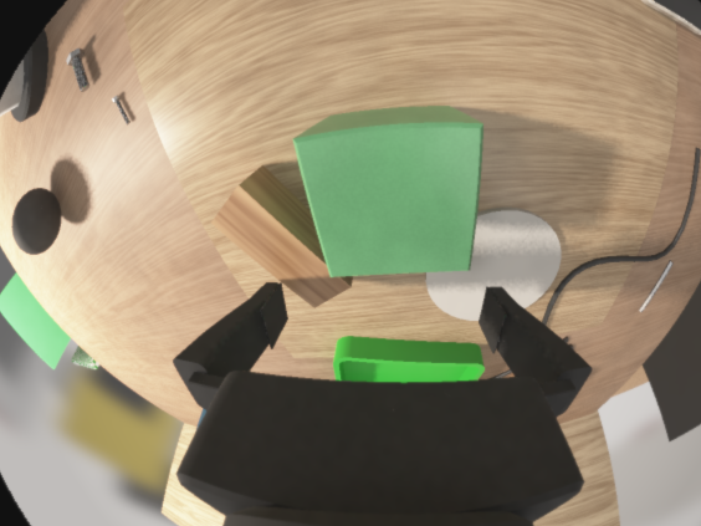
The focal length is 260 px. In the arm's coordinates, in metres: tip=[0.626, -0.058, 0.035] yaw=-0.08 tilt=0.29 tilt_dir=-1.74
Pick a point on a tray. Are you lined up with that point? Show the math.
Tray: pixel (405, 355)
Spot straight below the gripper: (385, 267)
Offset right in the picture ≈ 0.017 m
Offset up in the picture ≈ -0.078 m
Picture right, in the arm's axes = (cos(yaw), sin(yaw)) = (cos(-0.08), sin(-0.08)) = (0.997, -0.080)
Picture up, in the arm's axes = (-sin(yaw), cos(yaw)) = (0.080, 0.997)
Move = offset right × picture right + offset up × picture up = 0.017 × (0.997, -0.080) + (-0.078) × (0.080, 0.997) = (0.011, -0.079) m
Target = tip + move = (0.626, -0.058) + (0.011, -0.079) = (0.637, -0.137) m
Length of the move = √(0.011² + (-0.079)²) = 0.080 m
Lined up (within 0.02 m)? 0.080 ≥ 0.02, so no
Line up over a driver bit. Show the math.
Driver bit: pixel (656, 286)
Spot straight below the gripper: (385, 267)
Offset right in the picture ≈ 0.259 m
Offset up in the picture ≈ -0.002 m
Picture right, in the arm's axes = (cos(yaw), sin(yaw)) = (cos(-0.08), sin(-0.08)) = (0.997, -0.080)
Picture up, in the arm's axes = (-sin(yaw), cos(yaw)) = (0.080, 0.997)
Move = offset right × picture right + offset up × picture up = 0.259 × (0.997, -0.080) + (-0.002) × (0.080, 0.997) = (0.258, -0.023) m
Target = tip + move = (0.626, -0.058) + (0.258, -0.023) = (0.884, -0.081) m
Length of the move = √(0.258² + (-0.023)²) = 0.259 m
Lined up already (within 0.02 m)? 0.259 ≥ 0.02, so no
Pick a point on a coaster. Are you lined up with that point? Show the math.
Coaster: pixel (502, 260)
Spot straight below the gripper: (385, 267)
Offset right in the picture ≈ 0.071 m
Offset up in the picture ≈ 0.012 m
Picture right, in the arm's axes = (cos(yaw), sin(yaw)) = (cos(-0.08), sin(-0.08)) = (0.997, -0.080)
Picture up, in the arm's axes = (-sin(yaw), cos(yaw)) = (0.080, 0.997)
Move = offset right × picture right + offset up × picture up = 0.071 × (0.997, -0.080) + 0.012 × (0.080, 0.997) = (0.072, 0.006) m
Target = tip + move = (0.626, -0.058) + (0.072, 0.006) = (0.698, -0.052) m
Length of the move = √(0.072² + 0.006²) = 0.072 m
Lined up (within 0.02 m)? 0.072 ≥ 0.02, so no
